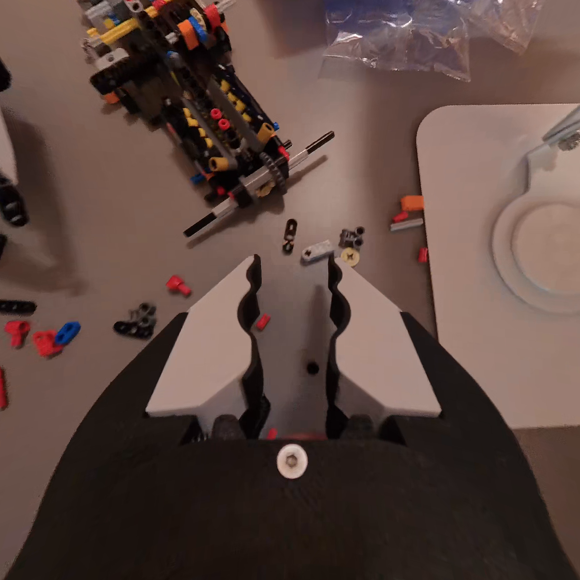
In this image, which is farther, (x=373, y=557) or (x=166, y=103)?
(x=166, y=103)

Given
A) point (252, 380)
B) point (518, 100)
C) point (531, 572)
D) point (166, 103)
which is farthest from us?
point (518, 100)

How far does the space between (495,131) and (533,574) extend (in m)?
0.246

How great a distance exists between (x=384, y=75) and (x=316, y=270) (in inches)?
6.41

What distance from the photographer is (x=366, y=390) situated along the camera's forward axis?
0.067 m

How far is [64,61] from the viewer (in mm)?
191

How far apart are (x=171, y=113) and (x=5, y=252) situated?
5.67 inches

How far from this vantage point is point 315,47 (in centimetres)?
19.5

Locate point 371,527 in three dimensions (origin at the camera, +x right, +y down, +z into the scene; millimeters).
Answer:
(13, 38, 42)

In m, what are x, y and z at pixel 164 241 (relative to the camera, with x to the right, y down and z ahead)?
(-0.085, -0.033, 0.178)

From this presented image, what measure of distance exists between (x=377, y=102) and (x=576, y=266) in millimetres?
178

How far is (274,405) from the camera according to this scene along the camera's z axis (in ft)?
0.546

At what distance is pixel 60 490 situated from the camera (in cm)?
5.0

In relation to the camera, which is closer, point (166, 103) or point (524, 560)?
point (524, 560)

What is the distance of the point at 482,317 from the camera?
0.170 meters

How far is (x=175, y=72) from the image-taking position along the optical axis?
6.20 inches

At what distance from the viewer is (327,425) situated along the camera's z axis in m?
0.165

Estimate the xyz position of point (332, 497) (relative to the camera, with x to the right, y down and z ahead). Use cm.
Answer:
(0.8, 3.6, 4.6)

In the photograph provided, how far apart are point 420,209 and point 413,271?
0.148ft

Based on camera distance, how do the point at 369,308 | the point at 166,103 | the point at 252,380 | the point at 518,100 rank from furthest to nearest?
the point at 518,100, the point at 166,103, the point at 369,308, the point at 252,380

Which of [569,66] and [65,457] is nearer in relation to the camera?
[65,457]

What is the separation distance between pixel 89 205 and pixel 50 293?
64mm

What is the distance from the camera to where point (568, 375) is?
16.6 cm
